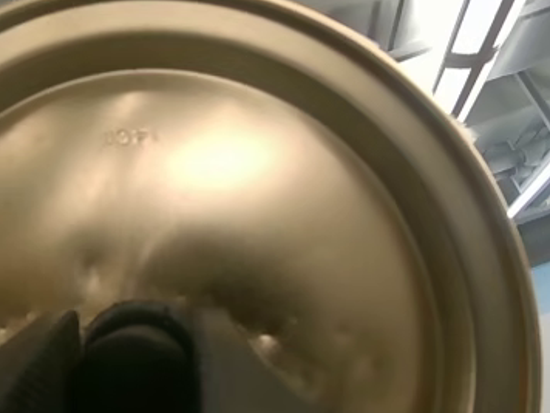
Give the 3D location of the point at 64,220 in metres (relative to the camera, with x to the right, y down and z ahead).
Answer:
(-0.049, 0.003, 0.135)

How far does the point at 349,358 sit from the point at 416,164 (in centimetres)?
4.8

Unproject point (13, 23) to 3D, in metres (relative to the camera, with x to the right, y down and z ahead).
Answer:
(-0.057, -0.040, 0.125)

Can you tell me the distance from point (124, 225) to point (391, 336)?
0.225 ft

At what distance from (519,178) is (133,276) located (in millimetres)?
5183

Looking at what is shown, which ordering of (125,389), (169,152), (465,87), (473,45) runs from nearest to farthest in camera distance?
1. (125,389)
2. (169,152)
3. (473,45)
4. (465,87)

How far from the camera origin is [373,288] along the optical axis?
0.147 meters

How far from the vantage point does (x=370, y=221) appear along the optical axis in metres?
0.147

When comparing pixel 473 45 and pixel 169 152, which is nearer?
pixel 169 152

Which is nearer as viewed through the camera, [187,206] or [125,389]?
[125,389]

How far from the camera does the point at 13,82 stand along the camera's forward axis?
0.129m

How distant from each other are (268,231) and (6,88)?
68mm

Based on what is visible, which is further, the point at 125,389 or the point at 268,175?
the point at 268,175

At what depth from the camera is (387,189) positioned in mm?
147

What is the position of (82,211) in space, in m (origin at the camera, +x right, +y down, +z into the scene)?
(-0.045, 0.001, 0.136)

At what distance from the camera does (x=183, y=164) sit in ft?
0.460

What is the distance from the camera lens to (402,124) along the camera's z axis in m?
0.138

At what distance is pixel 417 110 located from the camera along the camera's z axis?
0.137 m

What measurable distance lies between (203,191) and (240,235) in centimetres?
1.4

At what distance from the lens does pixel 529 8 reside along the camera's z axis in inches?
93.08

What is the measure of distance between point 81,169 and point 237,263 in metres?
0.043

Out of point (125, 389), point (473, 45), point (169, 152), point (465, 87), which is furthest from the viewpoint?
point (465, 87)

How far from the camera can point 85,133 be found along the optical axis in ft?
0.445
